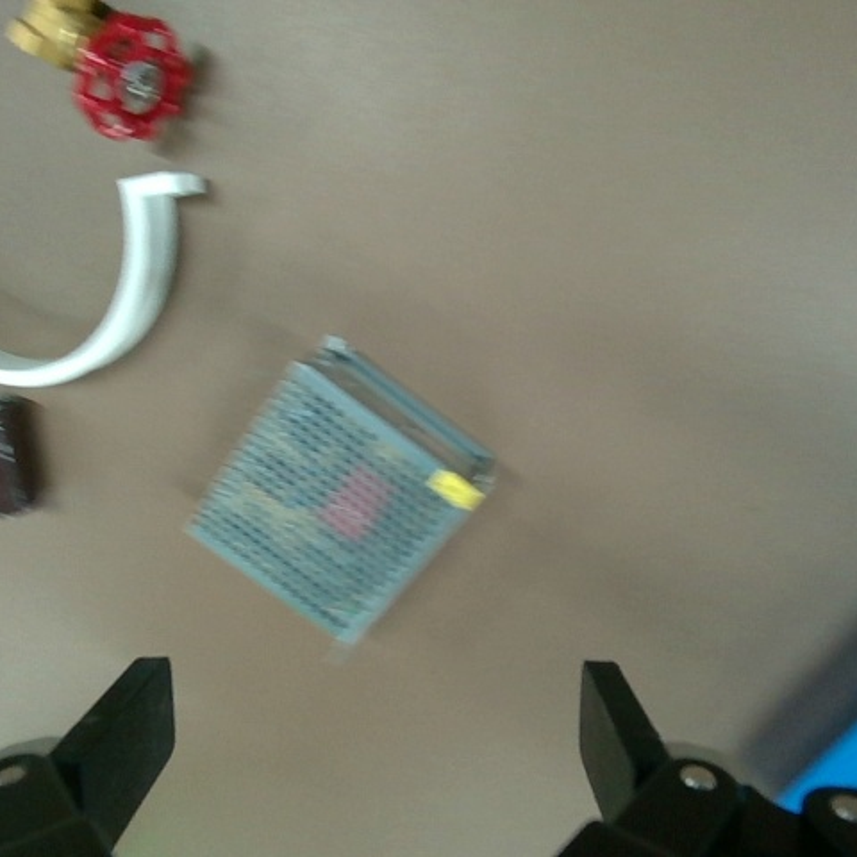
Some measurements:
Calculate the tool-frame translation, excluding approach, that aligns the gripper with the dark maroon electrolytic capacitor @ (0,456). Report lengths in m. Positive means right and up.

-0.215, 0.033

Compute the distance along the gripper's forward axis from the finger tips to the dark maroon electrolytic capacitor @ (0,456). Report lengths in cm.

20.9

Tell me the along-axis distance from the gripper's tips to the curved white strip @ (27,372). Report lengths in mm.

194

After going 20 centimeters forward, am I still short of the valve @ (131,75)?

nope

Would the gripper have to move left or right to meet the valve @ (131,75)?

left

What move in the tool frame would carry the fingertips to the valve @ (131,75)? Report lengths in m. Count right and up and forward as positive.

-0.106, 0.197, 0.129

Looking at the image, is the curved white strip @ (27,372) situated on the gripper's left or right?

left

